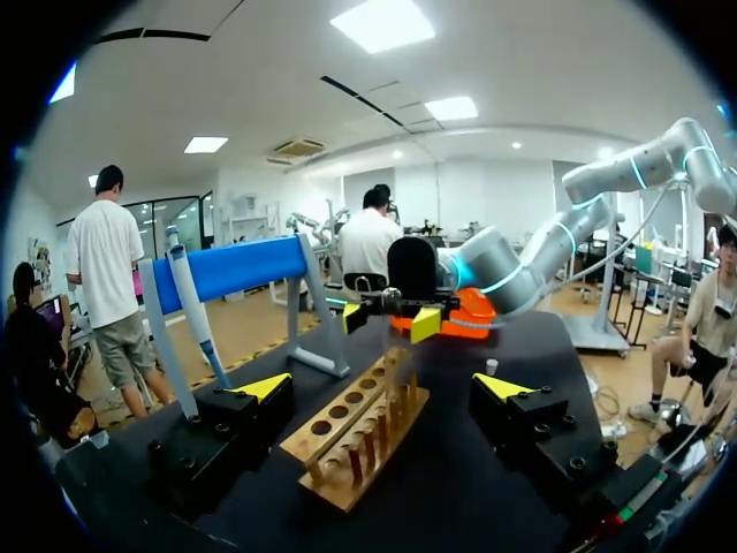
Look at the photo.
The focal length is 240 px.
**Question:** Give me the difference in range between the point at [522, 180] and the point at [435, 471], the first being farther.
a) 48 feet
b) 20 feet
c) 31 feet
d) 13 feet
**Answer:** d

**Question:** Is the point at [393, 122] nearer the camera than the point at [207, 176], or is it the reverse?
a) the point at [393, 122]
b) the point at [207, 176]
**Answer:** a

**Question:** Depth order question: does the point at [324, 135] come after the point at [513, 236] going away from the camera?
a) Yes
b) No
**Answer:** b

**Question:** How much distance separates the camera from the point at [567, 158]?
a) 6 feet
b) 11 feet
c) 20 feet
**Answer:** b

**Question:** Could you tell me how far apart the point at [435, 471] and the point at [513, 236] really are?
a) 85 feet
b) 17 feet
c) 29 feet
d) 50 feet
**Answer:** b

